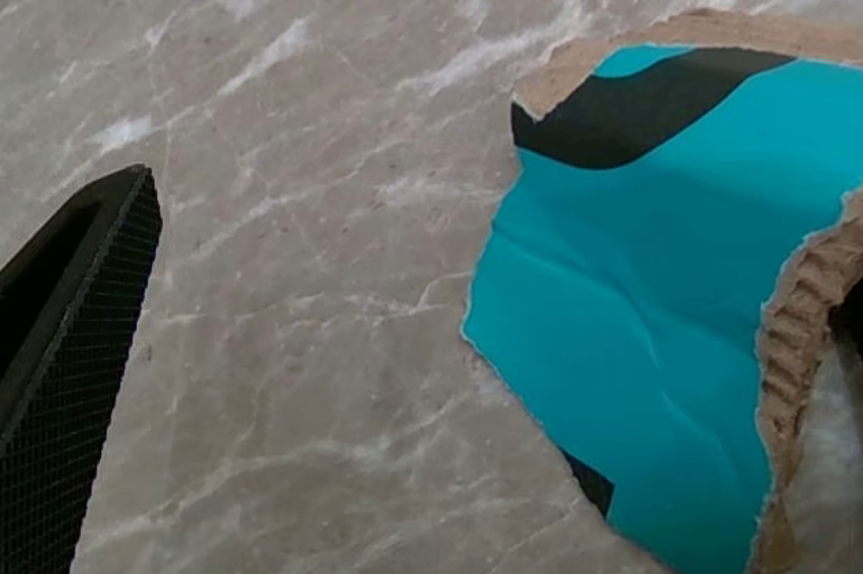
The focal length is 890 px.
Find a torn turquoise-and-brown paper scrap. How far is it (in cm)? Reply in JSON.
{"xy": [732, 135], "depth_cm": 10.6}
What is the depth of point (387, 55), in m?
0.183
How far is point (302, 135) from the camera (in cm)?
18.5
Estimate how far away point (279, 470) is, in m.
0.162
